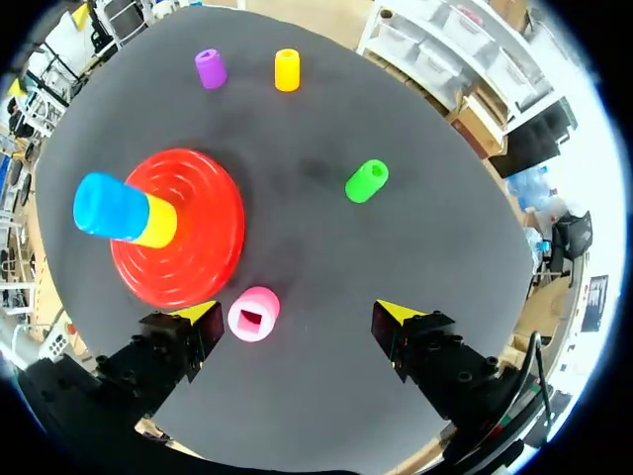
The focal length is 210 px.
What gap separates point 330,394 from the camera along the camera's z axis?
0.612 feet

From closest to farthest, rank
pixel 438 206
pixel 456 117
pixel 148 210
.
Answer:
pixel 148 210 < pixel 438 206 < pixel 456 117

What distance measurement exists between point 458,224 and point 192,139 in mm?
350

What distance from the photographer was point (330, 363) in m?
0.19

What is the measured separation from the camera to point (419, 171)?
0.730 ft

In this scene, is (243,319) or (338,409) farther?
(338,409)

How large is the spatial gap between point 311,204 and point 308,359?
0.16 metres

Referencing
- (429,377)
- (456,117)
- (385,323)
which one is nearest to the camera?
(429,377)

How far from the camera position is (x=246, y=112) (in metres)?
0.22

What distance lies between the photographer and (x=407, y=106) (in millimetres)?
234

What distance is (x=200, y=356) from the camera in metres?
0.07

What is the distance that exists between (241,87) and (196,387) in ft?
1.26

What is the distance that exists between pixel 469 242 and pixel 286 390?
0.29m

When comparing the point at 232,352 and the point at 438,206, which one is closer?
the point at 232,352

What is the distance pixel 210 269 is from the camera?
170 mm

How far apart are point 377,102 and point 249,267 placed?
0.851 feet

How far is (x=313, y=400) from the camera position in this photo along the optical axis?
0.18 meters

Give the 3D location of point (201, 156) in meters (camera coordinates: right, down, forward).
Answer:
(-0.104, -0.075, 0.182)

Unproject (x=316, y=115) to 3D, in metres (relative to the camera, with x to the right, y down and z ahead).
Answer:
(0.014, -0.138, 0.221)

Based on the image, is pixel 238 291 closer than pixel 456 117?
Yes

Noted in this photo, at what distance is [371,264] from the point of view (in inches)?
8.11

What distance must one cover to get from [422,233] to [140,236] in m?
0.28

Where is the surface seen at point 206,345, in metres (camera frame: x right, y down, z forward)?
(-0.047, 0.054, 0.081)
